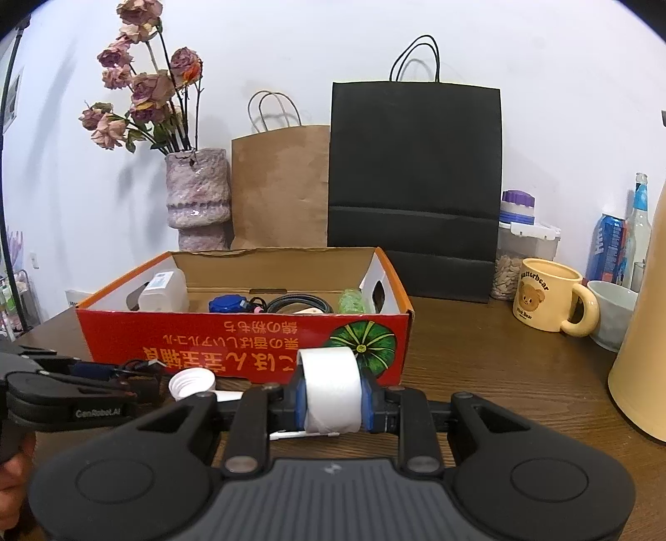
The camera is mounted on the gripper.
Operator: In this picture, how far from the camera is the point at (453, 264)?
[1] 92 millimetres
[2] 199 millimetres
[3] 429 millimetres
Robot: 3
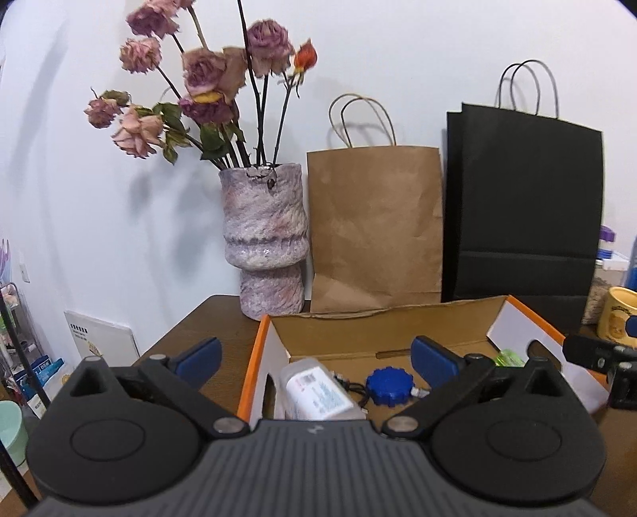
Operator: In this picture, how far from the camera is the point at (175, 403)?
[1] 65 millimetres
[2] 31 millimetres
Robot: 1
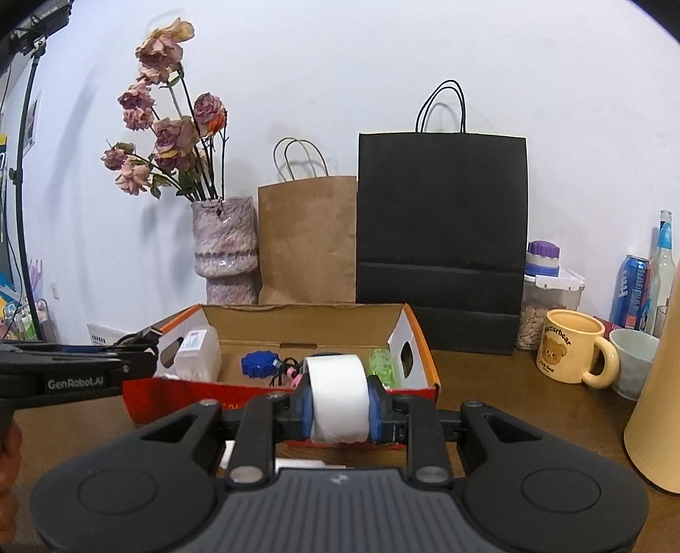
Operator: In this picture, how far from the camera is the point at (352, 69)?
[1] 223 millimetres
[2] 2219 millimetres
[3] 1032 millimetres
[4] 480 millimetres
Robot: 4
